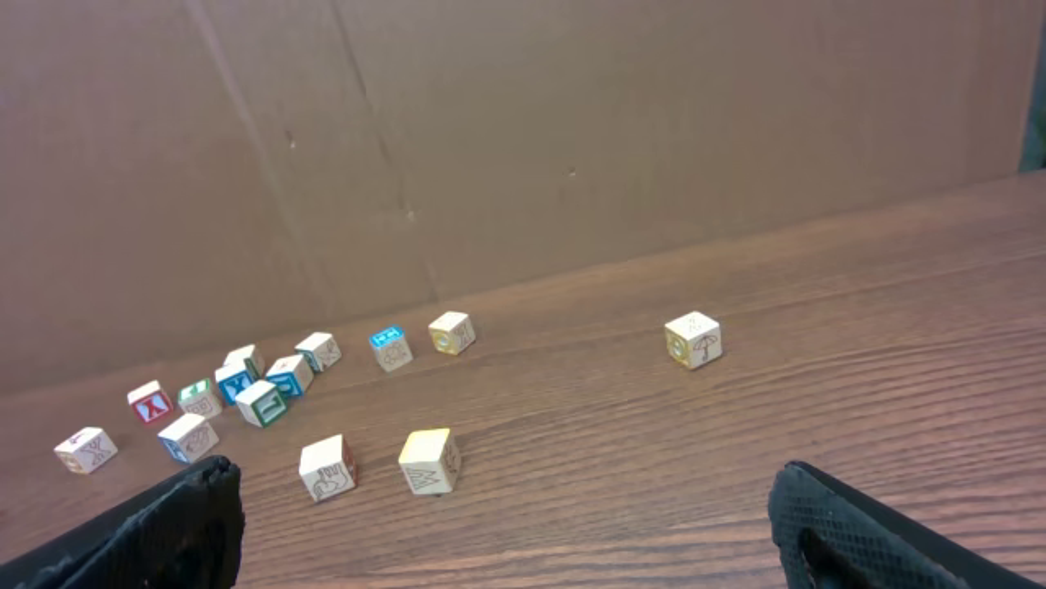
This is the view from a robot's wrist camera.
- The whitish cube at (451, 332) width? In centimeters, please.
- 4.0 cm
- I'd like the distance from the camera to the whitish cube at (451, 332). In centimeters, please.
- 51.0 cm
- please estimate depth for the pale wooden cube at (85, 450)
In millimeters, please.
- 489 mm
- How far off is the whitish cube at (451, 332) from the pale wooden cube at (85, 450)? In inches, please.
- 14.1 in
